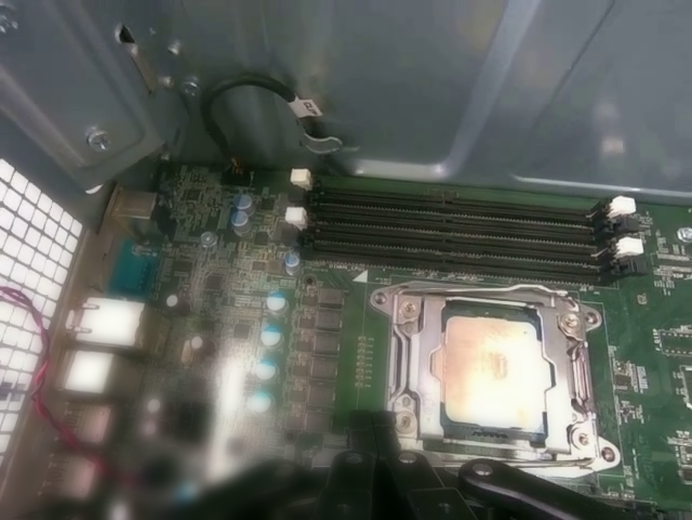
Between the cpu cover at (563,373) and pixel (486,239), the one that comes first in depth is the cpu cover at (563,373).
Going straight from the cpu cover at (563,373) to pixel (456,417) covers 0.049 m.
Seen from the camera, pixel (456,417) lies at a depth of 0.166 m.
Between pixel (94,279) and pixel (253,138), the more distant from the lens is pixel (253,138).
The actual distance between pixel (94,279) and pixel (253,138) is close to 0.090 m.
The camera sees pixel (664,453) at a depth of 0.170 m.
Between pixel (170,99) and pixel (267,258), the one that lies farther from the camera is pixel (267,258).
